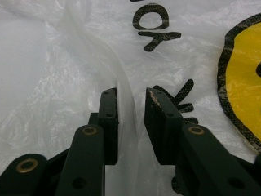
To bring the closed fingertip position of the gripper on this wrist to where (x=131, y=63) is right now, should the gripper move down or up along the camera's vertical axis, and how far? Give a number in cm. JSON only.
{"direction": "up", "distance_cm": 3.5}

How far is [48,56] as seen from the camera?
14.7 centimetres

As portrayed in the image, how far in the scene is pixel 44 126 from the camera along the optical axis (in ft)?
0.400

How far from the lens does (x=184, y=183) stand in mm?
73

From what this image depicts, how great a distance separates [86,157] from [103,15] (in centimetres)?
13.7

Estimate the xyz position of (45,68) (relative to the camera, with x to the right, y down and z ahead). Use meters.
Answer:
(-0.071, -0.024, 0.141)

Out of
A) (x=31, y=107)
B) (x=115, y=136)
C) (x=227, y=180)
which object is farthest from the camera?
(x=31, y=107)

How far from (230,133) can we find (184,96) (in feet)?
0.130

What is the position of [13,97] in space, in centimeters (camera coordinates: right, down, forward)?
(-8.1, 0.0, 11.5)

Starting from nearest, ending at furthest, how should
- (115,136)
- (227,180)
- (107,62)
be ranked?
1. (227,180)
2. (115,136)
3. (107,62)

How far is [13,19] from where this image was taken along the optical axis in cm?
15.7

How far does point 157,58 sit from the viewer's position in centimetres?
15.4

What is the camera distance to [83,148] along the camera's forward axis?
0.064m

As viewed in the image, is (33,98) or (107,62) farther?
(107,62)

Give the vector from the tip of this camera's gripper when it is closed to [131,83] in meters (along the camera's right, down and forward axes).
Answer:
(0.001, -0.018, 0.030)

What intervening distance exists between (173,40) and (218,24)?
4.1 cm

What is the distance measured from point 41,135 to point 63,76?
50 millimetres

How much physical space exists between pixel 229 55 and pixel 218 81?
2.4 cm

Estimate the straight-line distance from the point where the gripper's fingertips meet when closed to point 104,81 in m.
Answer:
0.041

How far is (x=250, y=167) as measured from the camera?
70mm

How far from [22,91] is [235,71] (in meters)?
0.159

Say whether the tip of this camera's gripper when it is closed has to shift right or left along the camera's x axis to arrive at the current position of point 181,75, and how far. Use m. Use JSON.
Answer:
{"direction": "right", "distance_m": 0.043}

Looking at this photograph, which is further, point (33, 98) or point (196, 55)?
point (196, 55)

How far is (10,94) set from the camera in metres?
0.115

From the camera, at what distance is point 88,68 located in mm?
147

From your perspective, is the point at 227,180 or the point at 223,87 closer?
the point at 227,180

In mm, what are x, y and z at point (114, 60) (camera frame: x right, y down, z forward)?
(-14, -32, 150)
